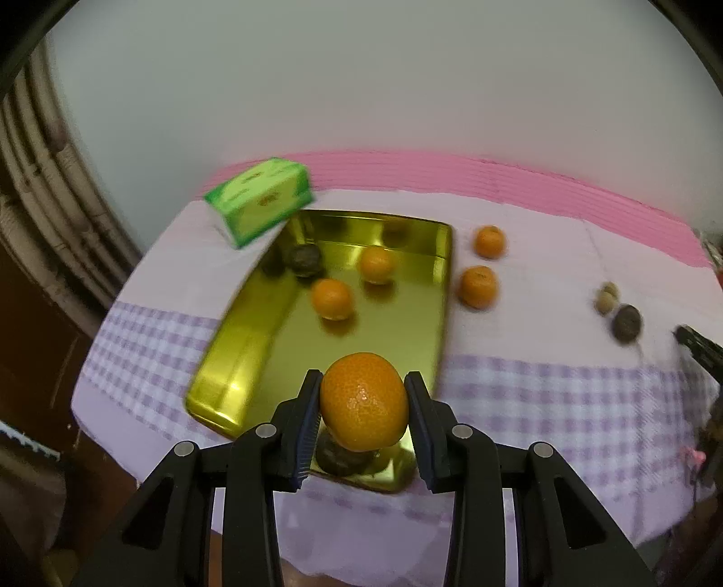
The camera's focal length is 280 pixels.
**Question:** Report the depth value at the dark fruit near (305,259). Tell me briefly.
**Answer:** 0.279 m, roughly.

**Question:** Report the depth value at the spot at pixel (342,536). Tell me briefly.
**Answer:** 0.150 m, roughly.

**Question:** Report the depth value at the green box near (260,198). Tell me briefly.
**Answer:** 0.317 m, roughly.

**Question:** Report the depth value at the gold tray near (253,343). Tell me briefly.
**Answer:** 0.249 m, roughly.

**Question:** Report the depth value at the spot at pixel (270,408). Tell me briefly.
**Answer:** 0.213 m, roughly.

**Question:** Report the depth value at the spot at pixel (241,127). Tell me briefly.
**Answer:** 0.452 m, roughly.

